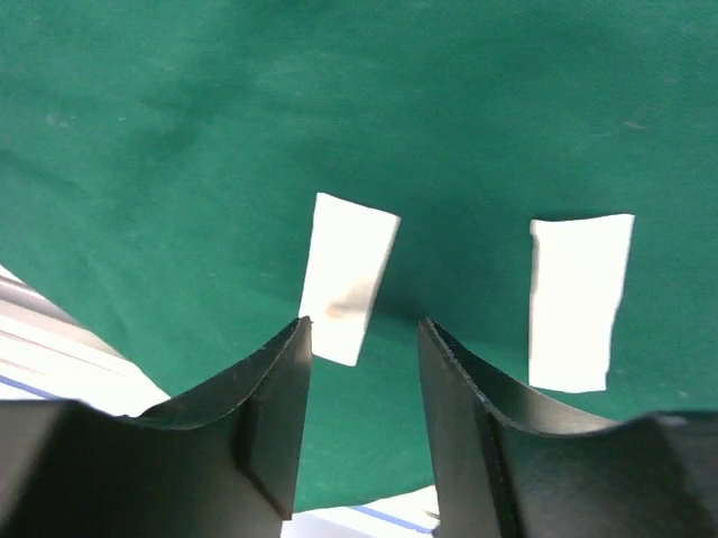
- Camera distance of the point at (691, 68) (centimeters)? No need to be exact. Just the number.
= 9
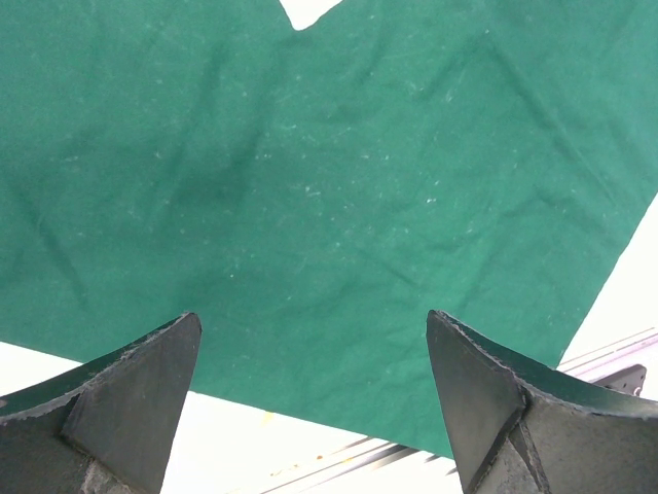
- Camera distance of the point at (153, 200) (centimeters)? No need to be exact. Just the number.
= 21
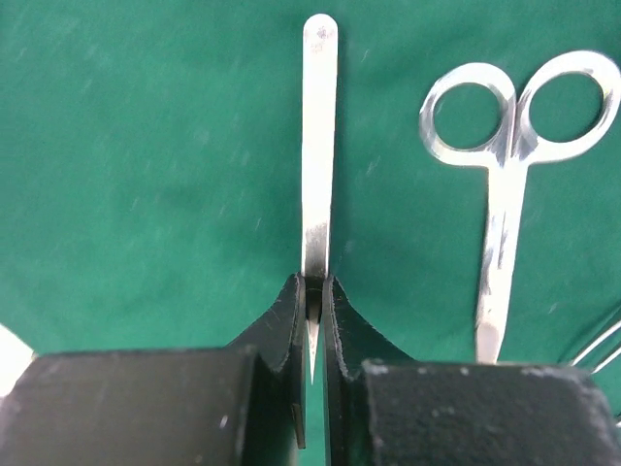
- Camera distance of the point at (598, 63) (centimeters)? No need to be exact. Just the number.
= 10
